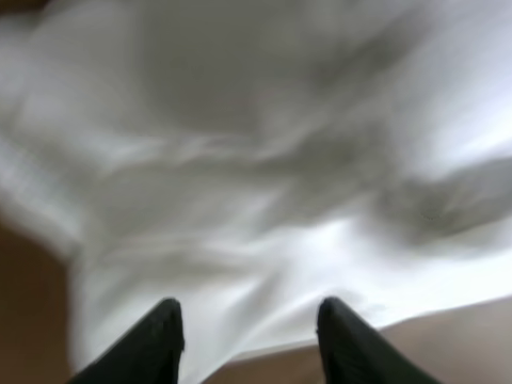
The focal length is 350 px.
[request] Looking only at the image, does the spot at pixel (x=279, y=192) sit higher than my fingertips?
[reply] Yep.
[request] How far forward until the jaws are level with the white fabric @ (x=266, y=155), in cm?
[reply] For the fingertips to be even with the white fabric @ (x=266, y=155), the arm must advance 7.3cm.
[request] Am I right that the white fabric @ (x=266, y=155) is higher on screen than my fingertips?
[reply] Yep.
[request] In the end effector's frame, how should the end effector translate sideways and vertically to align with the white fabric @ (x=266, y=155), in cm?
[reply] To center the white fabric @ (x=266, y=155) on the tool axis, the gripper moves 0.7cm right and 2.0cm up.
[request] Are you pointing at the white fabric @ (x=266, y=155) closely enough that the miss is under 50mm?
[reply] yep
